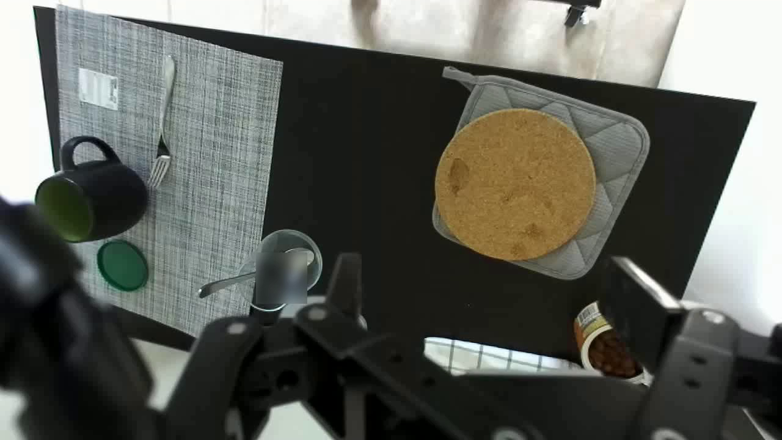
(1) how wide is the cork round at (514, 179), more than 0.35 m? Format: JSON
Solution: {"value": false}
(2) Distance from camera: which is greater, the green lid at (123, 269) or the barcode at (588, 310)? Format: JSON
Solution: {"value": "green lid"}
(3) Estimate the distance from the camera to the cork round at (514, 179). Answer in metres. Format: JSON
Solution: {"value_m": 0.518}
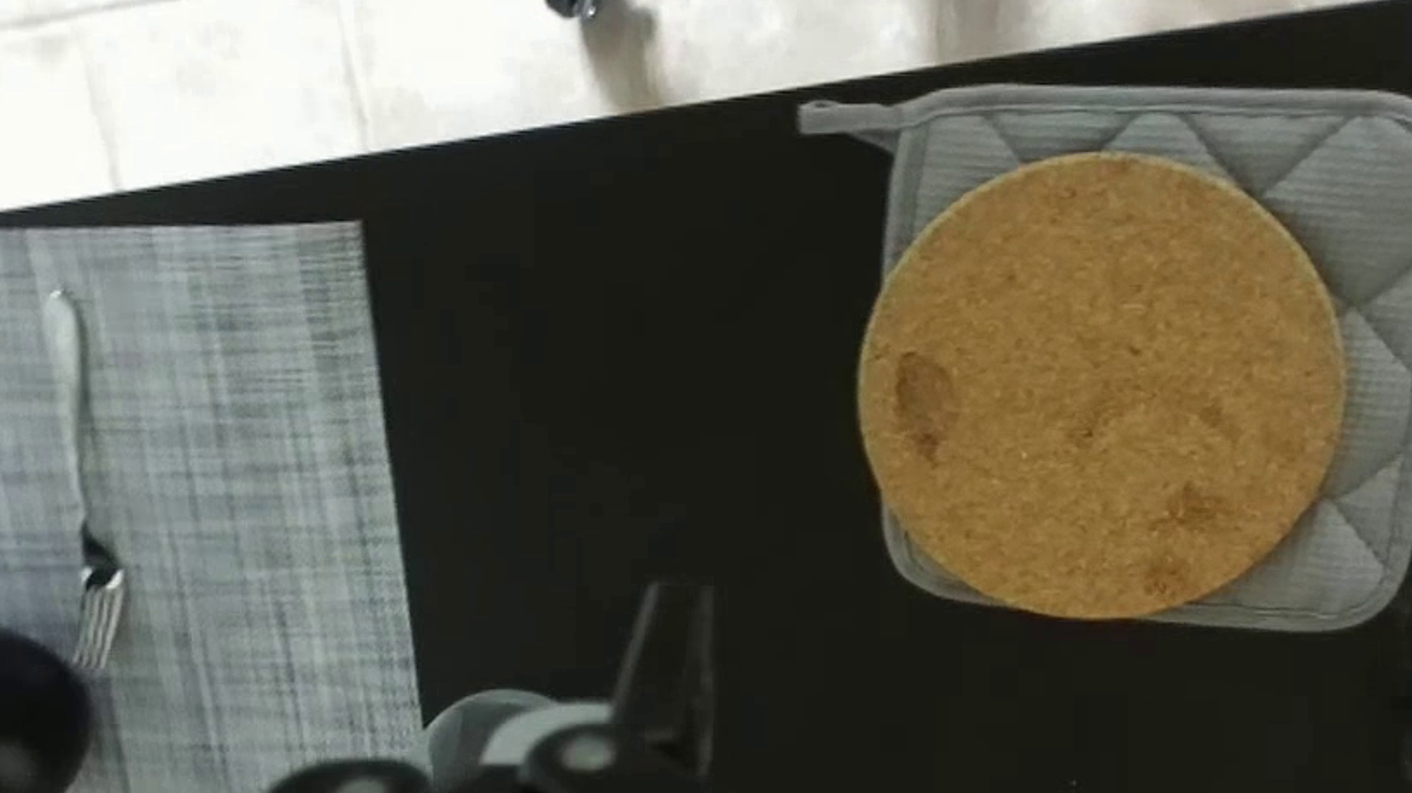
(4) Estimate the distance from the camera to the grey pot holder at (1345, 158). Answer in metres. Format: JSON
Solution: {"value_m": 0.448}
